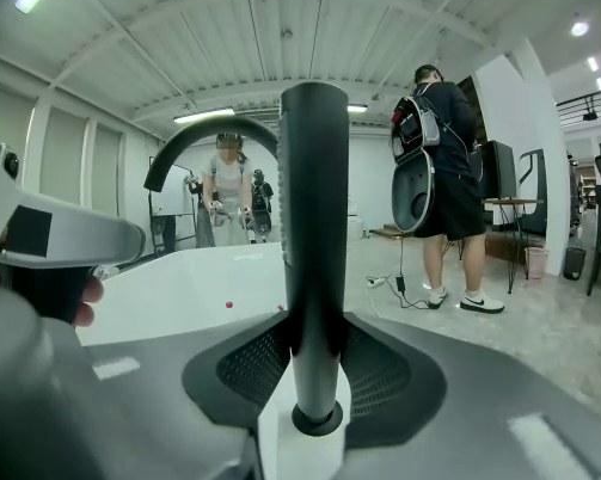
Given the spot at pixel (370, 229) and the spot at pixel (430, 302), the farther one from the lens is the spot at pixel (370, 229).
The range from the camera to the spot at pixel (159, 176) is 0.21 metres.
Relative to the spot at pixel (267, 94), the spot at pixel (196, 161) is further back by 1.50 metres.
